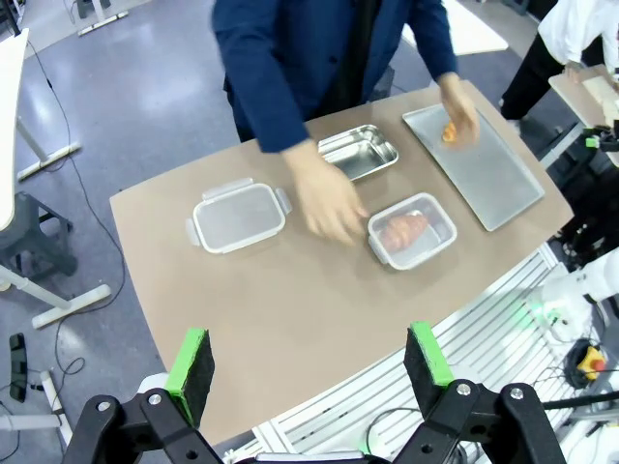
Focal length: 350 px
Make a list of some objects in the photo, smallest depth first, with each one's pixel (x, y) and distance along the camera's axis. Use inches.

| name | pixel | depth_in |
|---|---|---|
| clear plastic container | [243, 213] | 29.9 |
| clear plastic container | [440, 232] | 30.6 |
| silver metal tray | [360, 152] | 34.5 |
| silver metal tray | [492, 179] | 35.3 |
| gray plastic stool | [23, 233] | 45.2 |

